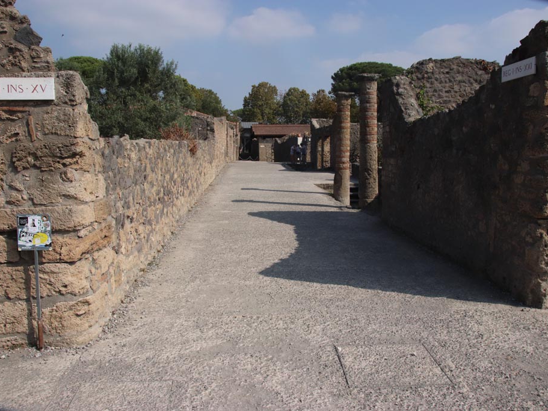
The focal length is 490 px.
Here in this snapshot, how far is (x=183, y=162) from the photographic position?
1007 cm

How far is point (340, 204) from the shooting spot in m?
12.6

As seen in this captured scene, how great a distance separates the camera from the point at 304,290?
205 inches

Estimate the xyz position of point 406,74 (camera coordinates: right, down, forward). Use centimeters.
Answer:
(248, -244, 910)

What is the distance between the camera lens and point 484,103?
5498 mm

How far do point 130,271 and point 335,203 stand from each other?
810 centimetres

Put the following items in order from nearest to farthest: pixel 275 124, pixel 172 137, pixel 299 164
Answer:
pixel 172 137
pixel 299 164
pixel 275 124

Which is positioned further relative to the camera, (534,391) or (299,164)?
(299,164)

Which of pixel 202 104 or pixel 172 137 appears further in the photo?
pixel 202 104

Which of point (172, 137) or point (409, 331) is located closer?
point (409, 331)

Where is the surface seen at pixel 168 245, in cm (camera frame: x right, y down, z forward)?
(-163, 61, 754)

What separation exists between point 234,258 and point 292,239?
1.50 metres

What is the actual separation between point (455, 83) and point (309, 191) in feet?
21.8

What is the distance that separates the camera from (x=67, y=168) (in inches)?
148

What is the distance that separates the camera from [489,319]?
14.1 feet

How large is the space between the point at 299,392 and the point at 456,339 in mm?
1505

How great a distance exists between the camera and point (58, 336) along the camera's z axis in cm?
378

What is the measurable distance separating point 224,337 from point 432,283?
2.62 metres

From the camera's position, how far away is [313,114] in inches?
2421

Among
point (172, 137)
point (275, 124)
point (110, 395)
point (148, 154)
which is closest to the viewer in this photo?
point (110, 395)

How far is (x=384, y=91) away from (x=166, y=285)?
19.6 feet

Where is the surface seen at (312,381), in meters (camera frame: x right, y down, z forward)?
(0.26, 1.18, 3.29)

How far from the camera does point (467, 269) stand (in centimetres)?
584
